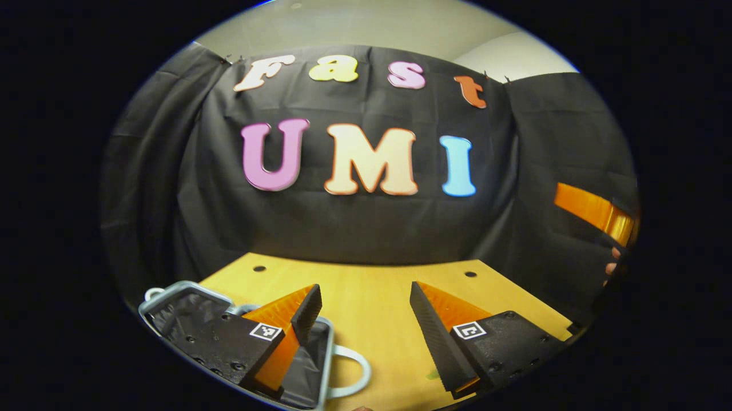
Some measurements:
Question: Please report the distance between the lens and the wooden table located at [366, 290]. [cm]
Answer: 53 cm

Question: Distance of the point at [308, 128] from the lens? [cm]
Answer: 61 cm

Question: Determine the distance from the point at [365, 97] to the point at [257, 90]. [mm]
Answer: 525 mm

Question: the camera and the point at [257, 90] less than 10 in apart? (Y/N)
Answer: N

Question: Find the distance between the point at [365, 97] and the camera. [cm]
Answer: 63 cm

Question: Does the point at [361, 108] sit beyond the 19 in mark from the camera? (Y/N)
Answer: Y

